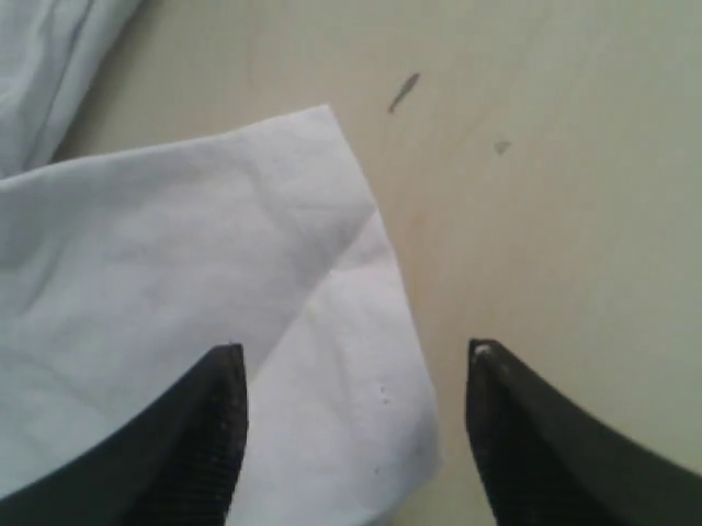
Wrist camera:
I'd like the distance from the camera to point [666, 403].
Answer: Roughly 15.6 cm from the viewpoint.
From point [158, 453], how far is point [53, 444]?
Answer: About 12.2 cm, straight-line.
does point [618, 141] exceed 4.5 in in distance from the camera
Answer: yes
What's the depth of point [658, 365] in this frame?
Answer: Point [658, 365] sits about 15.6 cm away.
